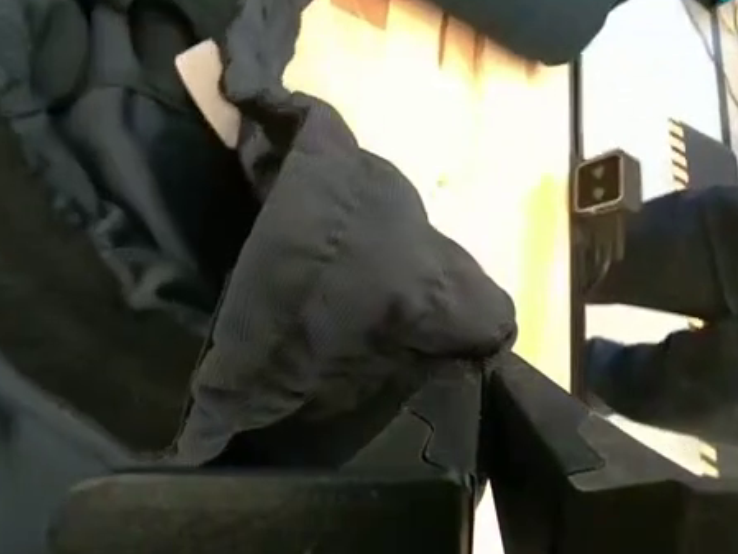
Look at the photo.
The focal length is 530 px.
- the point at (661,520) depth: 35 mm
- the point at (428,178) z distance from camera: 361 mm
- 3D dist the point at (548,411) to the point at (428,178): 303 mm
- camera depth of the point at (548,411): 71 mm
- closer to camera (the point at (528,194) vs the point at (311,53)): The point at (311,53)
